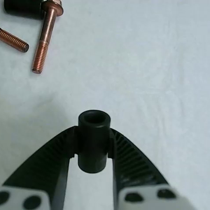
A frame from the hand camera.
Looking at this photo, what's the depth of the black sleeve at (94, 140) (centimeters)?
About 11.9 cm.
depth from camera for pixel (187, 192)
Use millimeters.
It's roughly 174 mm from the lens.
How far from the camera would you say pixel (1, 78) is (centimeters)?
Depth: 17.7 cm.
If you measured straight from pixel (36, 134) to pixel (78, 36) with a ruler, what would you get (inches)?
Best guess: 4.1 in.
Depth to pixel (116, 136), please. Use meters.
0.127 m or so.
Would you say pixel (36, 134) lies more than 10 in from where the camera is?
No
